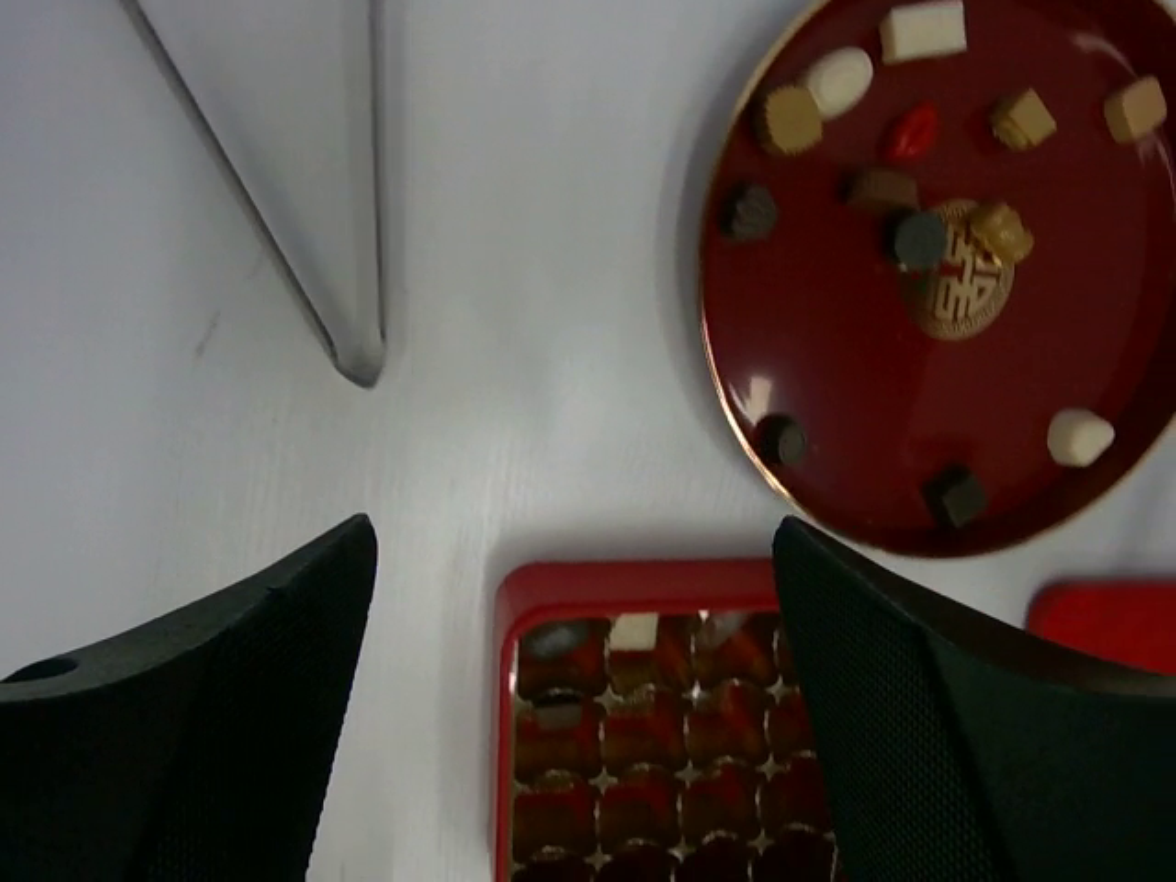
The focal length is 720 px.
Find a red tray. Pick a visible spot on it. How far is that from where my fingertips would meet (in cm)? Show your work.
Where the fingertips would meet: at (573, 533), depth: about 14.9 cm
Red tray: at (811, 335), depth: about 36.7 cm
Ahead = object depth - fingertip depth = 36.7 - 14.9 = 21.8 cm
Right of the fingertips: about 11.6 cm
Down from the fingertips: about -7.4 cm
Total distance = sqrt(ahead^2 + right^2 + down^2) = sqrt(21.8^2 + 11.6^2 + (-7.4)^2) = 25.8 cm
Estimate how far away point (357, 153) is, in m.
0.31
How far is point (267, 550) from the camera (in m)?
0.34
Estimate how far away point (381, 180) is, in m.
0.32
